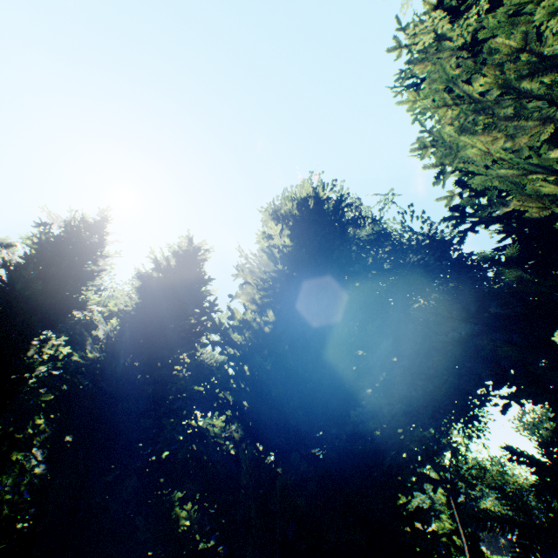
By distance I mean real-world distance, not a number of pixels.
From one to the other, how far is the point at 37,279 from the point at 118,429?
8.15 meters

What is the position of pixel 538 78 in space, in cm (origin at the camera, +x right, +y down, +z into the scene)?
(486, -375, 523)

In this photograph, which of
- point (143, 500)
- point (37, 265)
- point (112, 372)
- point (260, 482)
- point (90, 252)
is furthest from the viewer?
point (90, 252)

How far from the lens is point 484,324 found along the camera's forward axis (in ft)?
15.6

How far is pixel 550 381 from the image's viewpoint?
4.84m

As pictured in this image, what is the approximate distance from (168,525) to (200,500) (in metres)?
1.95

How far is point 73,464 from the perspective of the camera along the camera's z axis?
6.96 metres

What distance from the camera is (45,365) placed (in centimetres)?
1099

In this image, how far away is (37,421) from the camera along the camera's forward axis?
24.5 ft

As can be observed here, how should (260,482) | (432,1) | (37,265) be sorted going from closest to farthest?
(260,482), (432,1), (37,265)

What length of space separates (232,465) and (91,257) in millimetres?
10821

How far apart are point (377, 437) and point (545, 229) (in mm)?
5986

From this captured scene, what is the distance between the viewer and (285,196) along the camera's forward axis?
13531mm

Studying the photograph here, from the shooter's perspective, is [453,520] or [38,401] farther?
[453,520]

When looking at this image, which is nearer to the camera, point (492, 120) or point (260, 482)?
point (260, 482)

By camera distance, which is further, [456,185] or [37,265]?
[37,265]

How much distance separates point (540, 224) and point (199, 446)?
858cm

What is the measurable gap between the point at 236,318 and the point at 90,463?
17.3 feet

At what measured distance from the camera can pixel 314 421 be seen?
7.72 m

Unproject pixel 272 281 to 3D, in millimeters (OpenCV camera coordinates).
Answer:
(-222, 74, 9477)

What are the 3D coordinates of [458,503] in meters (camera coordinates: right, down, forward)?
(31.31, 39.23, 48.75)

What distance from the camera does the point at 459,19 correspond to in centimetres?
781

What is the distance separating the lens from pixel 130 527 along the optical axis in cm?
611
